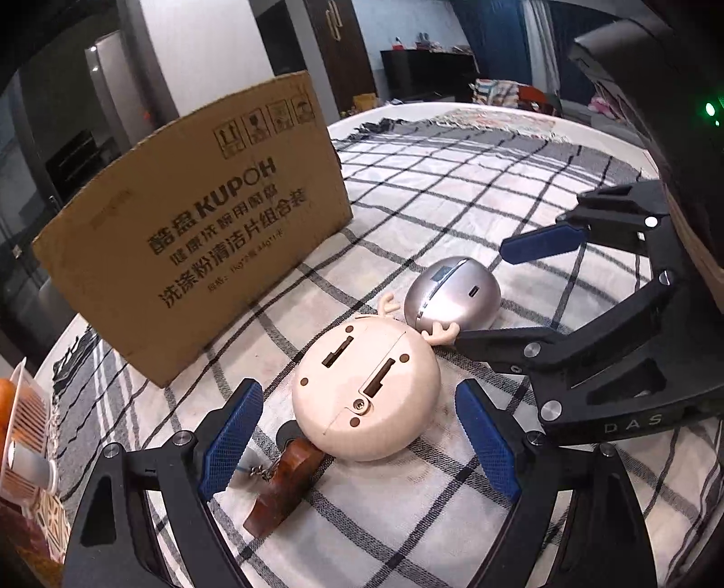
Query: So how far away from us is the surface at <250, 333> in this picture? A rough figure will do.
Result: Approximately 8 in
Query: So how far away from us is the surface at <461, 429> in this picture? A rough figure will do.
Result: Approximately 5 in
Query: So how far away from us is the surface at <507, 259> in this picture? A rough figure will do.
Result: Approximately 6 in
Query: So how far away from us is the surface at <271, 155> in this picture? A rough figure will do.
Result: Approximately 7 in
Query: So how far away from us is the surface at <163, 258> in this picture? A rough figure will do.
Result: Approximately 6 in
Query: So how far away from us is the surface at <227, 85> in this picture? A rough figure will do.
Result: Approximately 38 in
